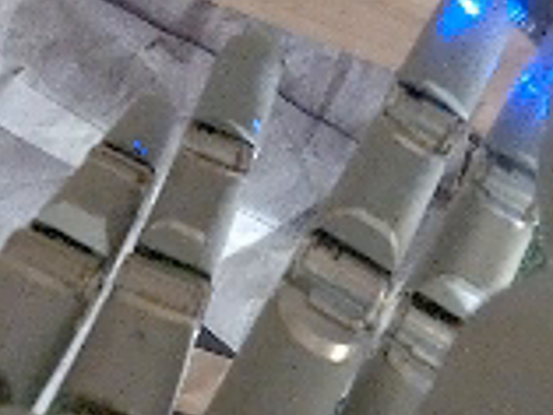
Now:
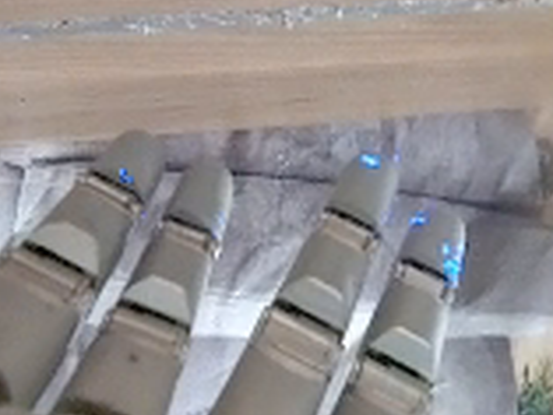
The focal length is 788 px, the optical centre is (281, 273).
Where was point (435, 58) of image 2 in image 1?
out of view
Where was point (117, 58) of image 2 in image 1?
out of view
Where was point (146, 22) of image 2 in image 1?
out of view
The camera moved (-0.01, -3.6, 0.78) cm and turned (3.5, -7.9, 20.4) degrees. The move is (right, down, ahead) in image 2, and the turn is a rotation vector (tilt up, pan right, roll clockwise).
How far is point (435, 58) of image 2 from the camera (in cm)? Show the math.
Same point in image 1: out of view, so can't triangulate
Estimated depth ≈ 45.0 cm
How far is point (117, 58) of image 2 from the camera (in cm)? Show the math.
Same point in image 1: out of view, so can't triangulate
Estimated depth ≈ 38.3 cm
